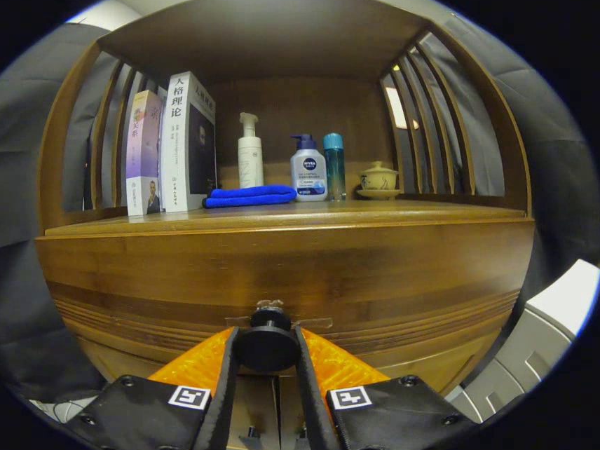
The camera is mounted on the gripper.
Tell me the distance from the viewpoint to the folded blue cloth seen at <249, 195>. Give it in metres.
0.336 metres
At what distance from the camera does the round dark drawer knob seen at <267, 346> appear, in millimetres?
108 millimetres
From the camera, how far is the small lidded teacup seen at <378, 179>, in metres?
0.413 metres
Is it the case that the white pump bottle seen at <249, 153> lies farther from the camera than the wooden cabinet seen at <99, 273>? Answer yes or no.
yes
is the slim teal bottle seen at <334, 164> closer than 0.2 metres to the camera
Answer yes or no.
no
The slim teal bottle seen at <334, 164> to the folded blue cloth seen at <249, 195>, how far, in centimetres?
17.4 centimetres
